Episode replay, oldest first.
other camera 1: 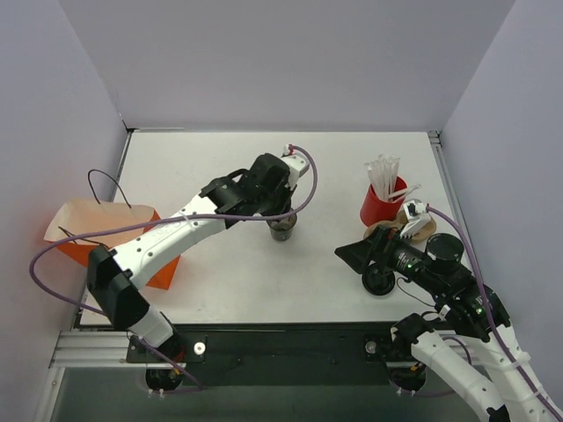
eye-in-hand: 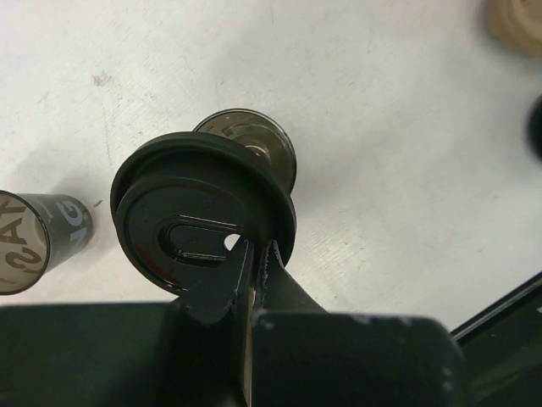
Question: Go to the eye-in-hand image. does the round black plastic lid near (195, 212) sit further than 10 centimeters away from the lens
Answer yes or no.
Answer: Yes.

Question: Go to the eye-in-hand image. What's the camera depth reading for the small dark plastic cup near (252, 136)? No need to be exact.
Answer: Around 25 centimeters.

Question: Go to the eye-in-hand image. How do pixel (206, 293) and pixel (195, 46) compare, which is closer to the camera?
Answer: Pixel (206, 293).

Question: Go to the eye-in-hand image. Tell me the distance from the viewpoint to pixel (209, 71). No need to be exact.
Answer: Around 33 centimeters.

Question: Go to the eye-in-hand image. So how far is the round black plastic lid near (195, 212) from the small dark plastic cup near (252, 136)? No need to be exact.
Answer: Around 13 centimeters.

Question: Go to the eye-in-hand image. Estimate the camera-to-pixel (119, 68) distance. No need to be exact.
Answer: Around 34 centimeters.

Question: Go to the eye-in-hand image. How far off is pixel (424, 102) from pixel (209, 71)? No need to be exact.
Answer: Around 22 centimeters.

